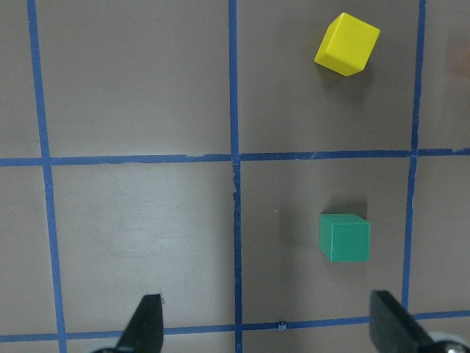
> Would a ruler show the green cube at <345, 233> as wider than 4.9 inches?
no
> narrower than 5 inches, the yellow cube at <349, 38>?
yes
> Estimate depth: the green cube at <345, 233>. I need it in inches. Reply in plain English.
From where the picture was taken, the green cube at <345, 233> is about 16.5 inches away.
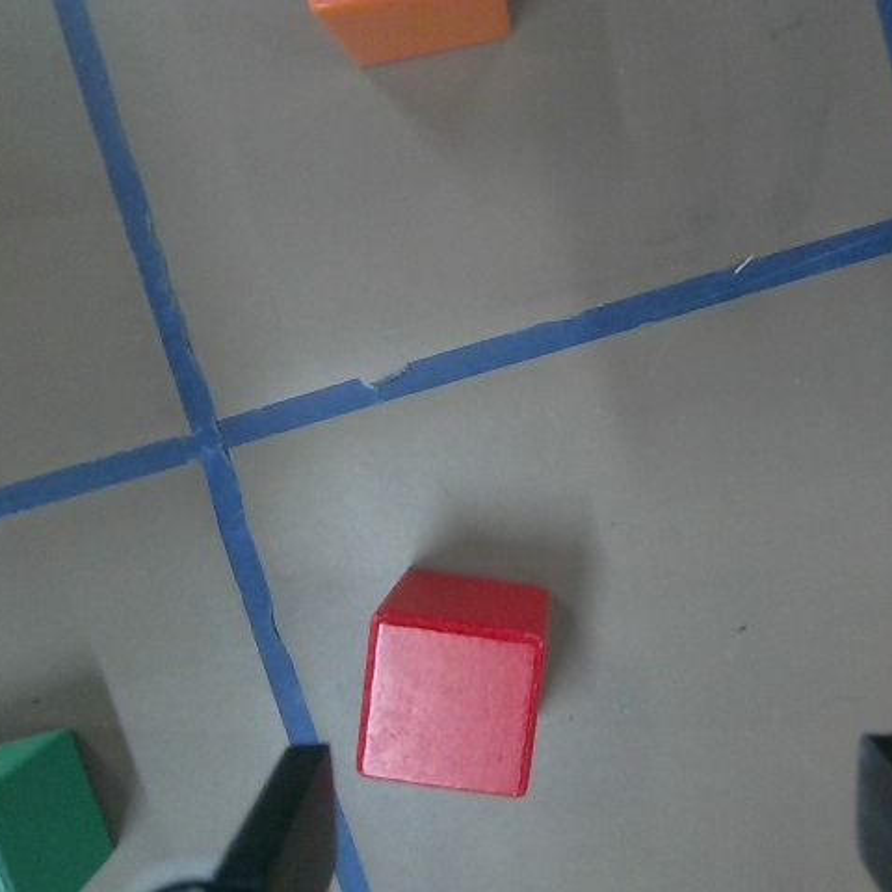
> Would a ruler show the small solid matte red cube at <458, 642> as wider than 4 inches?
no
> Estimate depth: the green cube at <15, 826>. I need it in inches. Reply in plain English.
From where the picture was taken, the green cube at <15, 826> is about 10.4 inches away.
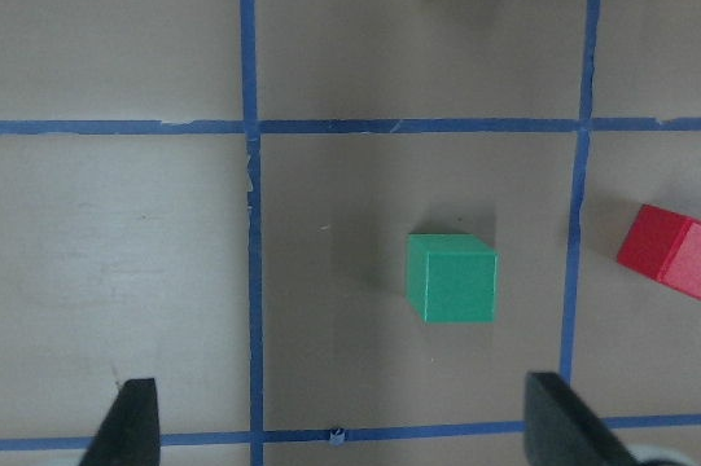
> Estimate depth: the red block. I need it in inches. Reply in plain English.
From where the picture was taken, the red block is about 16.4 inches away.
